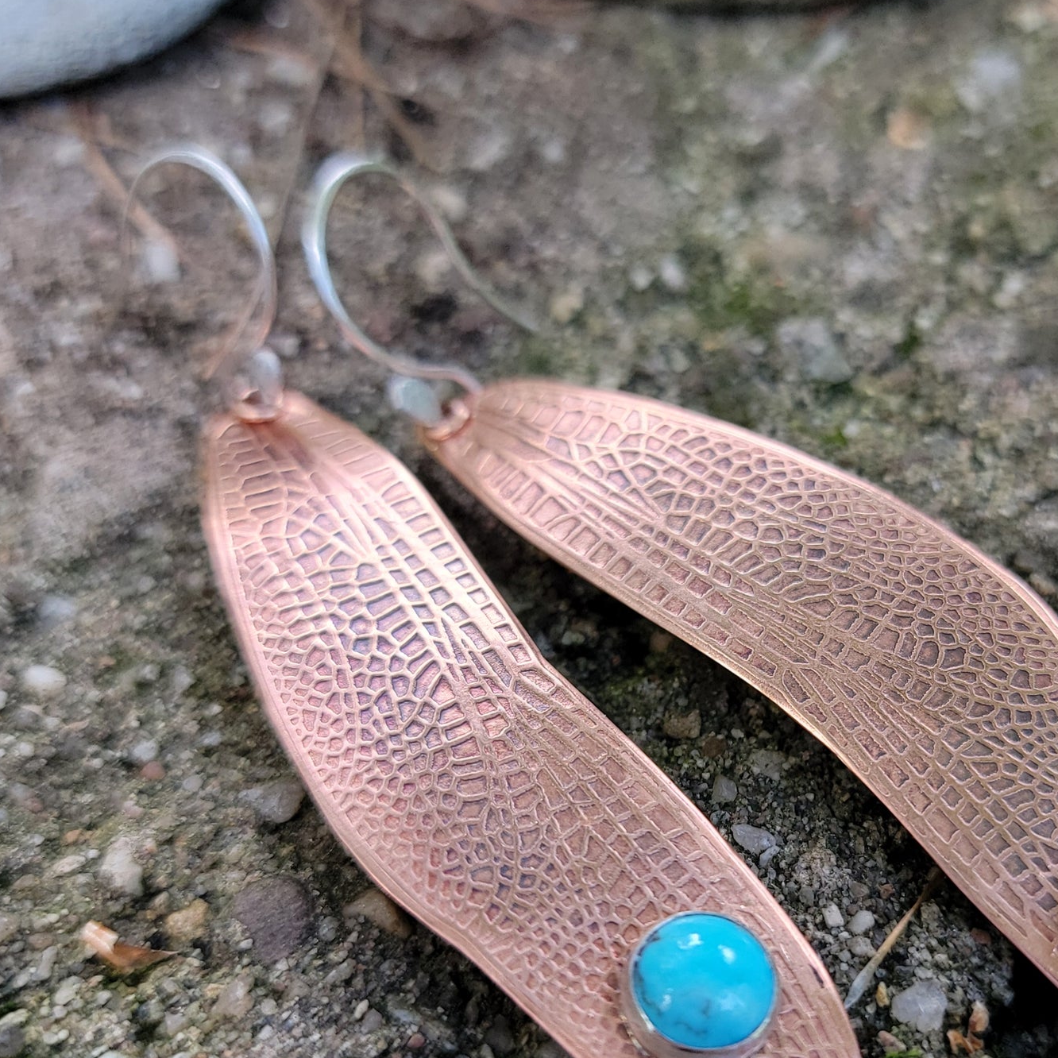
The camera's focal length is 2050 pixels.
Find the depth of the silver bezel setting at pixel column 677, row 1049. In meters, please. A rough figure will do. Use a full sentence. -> The range from the camera to the silver bezel setting at pixel column 677, row 1049 is 0.09 m.
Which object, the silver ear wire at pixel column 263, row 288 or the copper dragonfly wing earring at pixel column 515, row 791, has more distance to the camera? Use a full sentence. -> Measured from the camera, the farther of the silver ear wire at pixel column 263, row 288 and the copper dragonfly wing earring at pixel column 515, row 791 is the silver ear wire.
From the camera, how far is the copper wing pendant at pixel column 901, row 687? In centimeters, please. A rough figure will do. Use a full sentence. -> The distance between the lens and the copper wing pendant at pixel column 901, row 687 is 10 cm.
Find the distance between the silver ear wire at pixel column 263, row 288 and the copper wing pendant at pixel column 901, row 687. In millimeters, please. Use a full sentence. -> Taking depth into account, the silver ear wire at pixel column 263, row 288 and the copper wing pendant at pixel column 901, row 687 are 46 mm apart.
